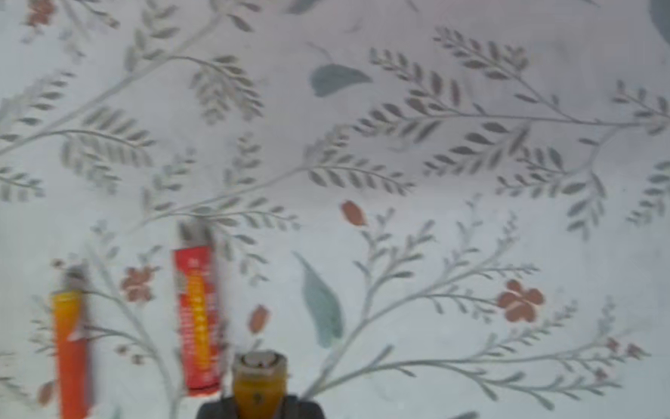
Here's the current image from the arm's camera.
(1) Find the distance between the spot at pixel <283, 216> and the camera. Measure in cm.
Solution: 19.3 cm.
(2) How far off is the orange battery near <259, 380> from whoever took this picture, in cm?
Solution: 8.9 cm.
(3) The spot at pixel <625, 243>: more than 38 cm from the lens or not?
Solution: No.
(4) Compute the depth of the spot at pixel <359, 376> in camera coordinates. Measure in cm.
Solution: 19.3 cm.
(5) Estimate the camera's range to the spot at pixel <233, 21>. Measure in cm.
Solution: 19.5 cm.
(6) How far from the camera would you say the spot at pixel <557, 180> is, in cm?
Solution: 19.8 cm.
